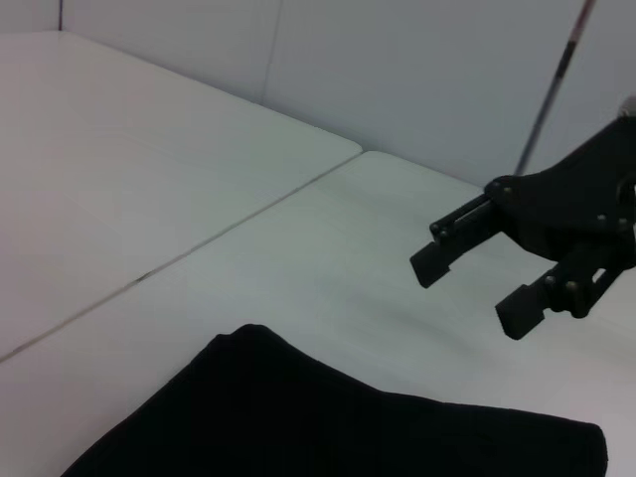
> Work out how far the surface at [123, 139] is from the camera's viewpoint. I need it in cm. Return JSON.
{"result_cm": 68.0}
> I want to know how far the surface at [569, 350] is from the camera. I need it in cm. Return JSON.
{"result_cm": 50.5}
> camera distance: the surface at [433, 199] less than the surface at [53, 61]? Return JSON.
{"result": true}
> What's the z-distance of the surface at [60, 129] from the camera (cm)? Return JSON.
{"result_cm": 66.6}
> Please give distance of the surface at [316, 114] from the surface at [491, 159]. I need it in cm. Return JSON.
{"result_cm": 25.2}
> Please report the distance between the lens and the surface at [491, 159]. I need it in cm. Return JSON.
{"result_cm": 79.0}
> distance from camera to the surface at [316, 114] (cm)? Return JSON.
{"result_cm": 87.2}
